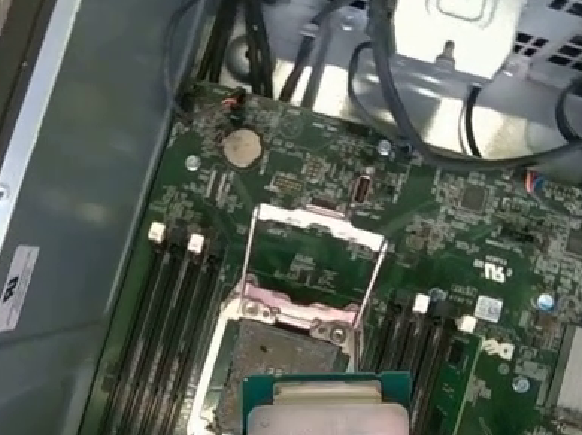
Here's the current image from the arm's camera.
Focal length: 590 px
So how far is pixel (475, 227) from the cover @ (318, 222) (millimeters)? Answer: Close to 81mm.
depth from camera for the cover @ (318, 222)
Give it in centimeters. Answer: 30.8cm, roughly.
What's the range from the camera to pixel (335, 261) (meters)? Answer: 0.306m from the camera.
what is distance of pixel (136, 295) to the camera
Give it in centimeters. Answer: Close to 30.8cm.
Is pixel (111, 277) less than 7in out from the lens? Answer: No
